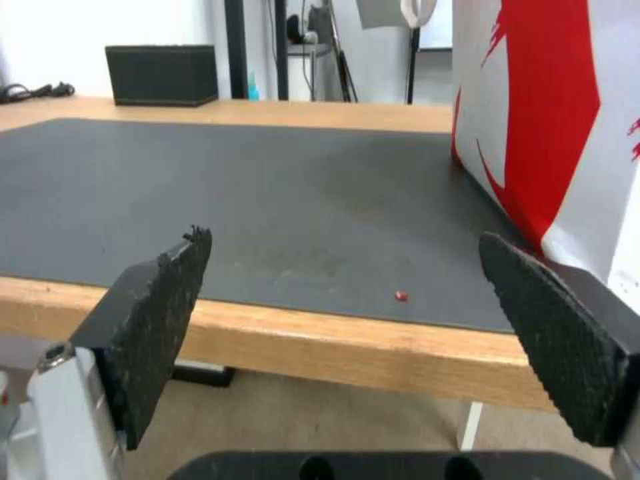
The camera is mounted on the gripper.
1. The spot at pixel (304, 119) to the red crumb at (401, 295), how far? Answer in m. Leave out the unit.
0.456
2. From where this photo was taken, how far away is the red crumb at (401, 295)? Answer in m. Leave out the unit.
0.218
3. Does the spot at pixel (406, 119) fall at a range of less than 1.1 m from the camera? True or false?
True.
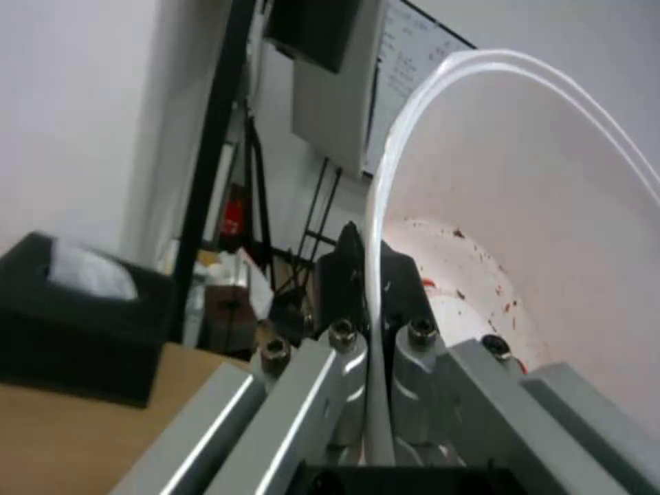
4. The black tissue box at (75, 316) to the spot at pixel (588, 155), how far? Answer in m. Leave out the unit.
0.528
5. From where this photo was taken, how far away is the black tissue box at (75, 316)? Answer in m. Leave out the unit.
0.403
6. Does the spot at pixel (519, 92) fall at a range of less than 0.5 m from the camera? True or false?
True.
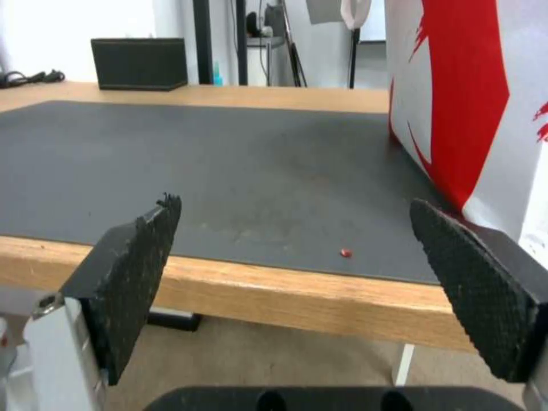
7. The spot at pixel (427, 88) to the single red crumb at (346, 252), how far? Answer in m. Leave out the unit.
0.122
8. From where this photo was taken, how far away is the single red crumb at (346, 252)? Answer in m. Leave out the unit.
0.219
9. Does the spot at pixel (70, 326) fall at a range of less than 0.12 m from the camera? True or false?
True.
